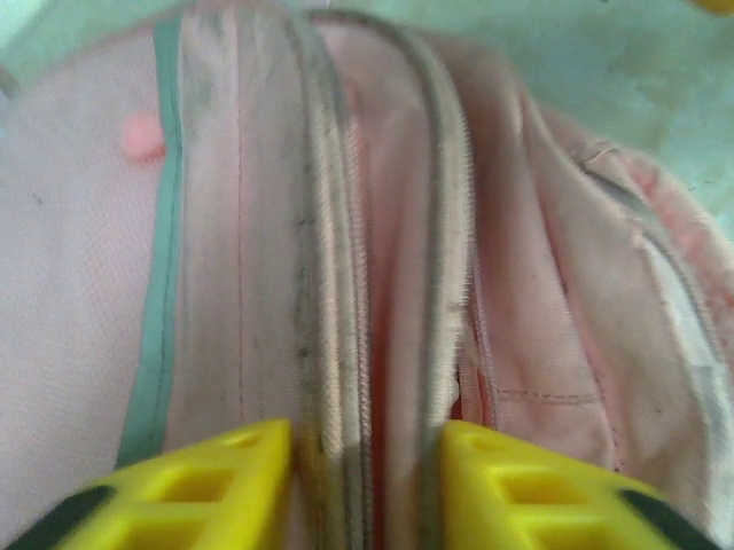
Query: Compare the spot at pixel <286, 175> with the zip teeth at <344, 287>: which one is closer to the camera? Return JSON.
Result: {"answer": "zip teeth at <344, 287>"}
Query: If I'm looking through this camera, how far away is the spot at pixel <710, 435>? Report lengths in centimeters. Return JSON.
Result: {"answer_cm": 9.3}
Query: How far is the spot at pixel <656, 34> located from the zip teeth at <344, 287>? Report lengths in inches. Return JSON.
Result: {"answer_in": 8.8}
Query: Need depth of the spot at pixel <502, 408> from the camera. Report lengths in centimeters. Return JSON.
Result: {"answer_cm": 11.9}
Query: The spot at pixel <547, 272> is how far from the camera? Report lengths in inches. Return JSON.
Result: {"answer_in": 4.5}
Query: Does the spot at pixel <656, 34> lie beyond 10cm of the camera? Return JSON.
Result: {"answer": true}
